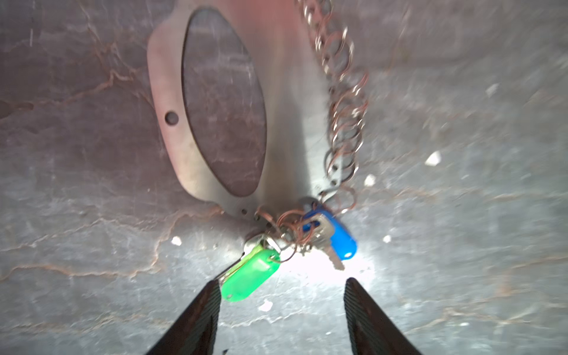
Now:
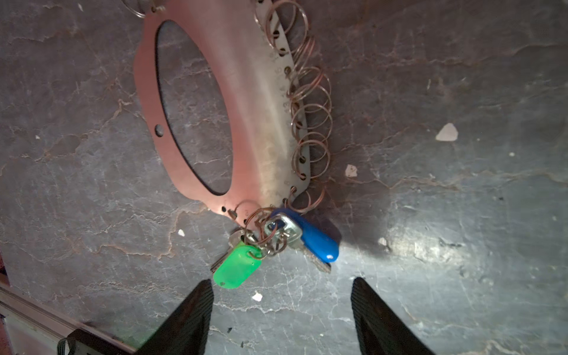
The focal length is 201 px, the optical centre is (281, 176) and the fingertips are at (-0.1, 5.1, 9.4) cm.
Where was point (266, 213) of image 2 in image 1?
[300, 214]
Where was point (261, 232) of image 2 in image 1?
[297, 233]
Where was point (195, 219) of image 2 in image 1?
[200, 224]
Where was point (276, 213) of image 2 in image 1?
[313, 213]
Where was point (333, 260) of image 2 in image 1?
[350, 257]
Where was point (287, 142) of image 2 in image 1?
[323, 149]
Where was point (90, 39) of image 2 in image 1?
out of view
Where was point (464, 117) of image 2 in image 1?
[444, 149]
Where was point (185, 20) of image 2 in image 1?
[235, 14]
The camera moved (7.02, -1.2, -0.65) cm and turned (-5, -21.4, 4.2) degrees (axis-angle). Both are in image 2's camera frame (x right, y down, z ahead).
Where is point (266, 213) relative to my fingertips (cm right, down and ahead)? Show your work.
Same point in image 1: (300, 214)
Lens distortion: small
With the camera's turn undone = (300, 214) rotated by (5, 21.4, -4.2) degrees = (384, 195)
Disparity in x = 384 - 266 = 118 px
Pixels from centre = 384 - 281 = 103 px
Depth = (focal length * move right - pixels from centre * move ahead) / disparity = (201 * 7.02 - 103 * (-0.65)) / 118 = (1411.02 - (-66.95)) / 118 = 1477.97 / 118 = 12.5 cm
Right of the camera ~ -0.9 cm
Down from the camera ~ 2.1 cm
Offset = (right, down, depth) - fingertips = (-0.9, 2.1, 12.5) - (-0.1, 5.1, 9.4) = (-0.8, -3.0, 3.1) cm
Between the fingers? no
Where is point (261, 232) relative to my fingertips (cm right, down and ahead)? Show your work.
Same point in image 1: (297, 233)
Lens distortion: small
With the camera's turn undone = (297, 233) rotated by (5, 21.4, -4.2) degrees = (382, 215)
Disparity in x = 382 - 261 = 121 px
Pixels from centre = 382 - 281 = 101 px
Depth = (focal length * move right - pixels from centre * move ahead) / disparity = (201 * 7.02 - 101 * (-0.65)) / 121 = (1411.02 - (-65.65)) / 121 = 1476.67 / 121 = 12.2 cm
Right of the camera ~ -1.2 cm
Down from the camera ~ 3.2 cm
Offset = (right, down, depth) - fingertips = (-1.2, 3.2, 12.2) - (-0.1, 5.1, 9.4) = (-1.1, -1.9, 2.8) cm
Between the fingers? no
